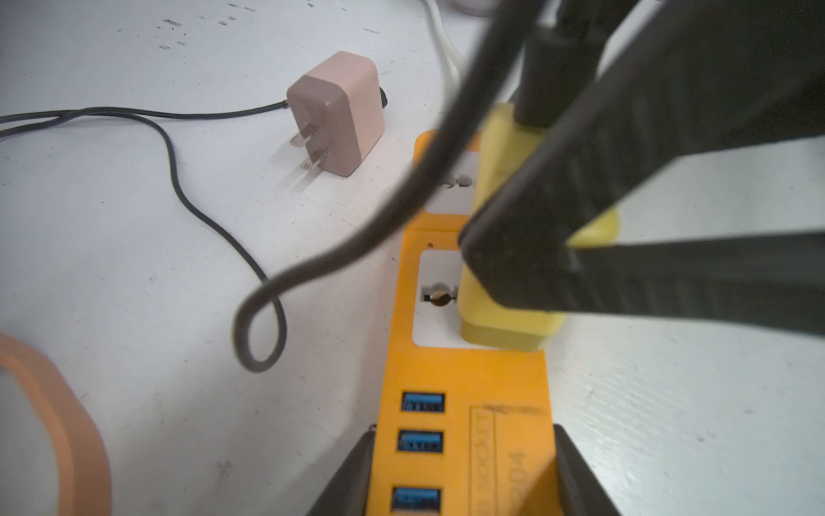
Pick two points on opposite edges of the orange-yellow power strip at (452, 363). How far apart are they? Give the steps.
Actual size: about 5.0 cm
Opposite edges: (386, 363), (545, 363)
Size in the image = 545 - 386 = 159 px
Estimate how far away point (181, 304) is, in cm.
14.0
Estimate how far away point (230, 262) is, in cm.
15.2
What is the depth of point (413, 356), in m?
0.094
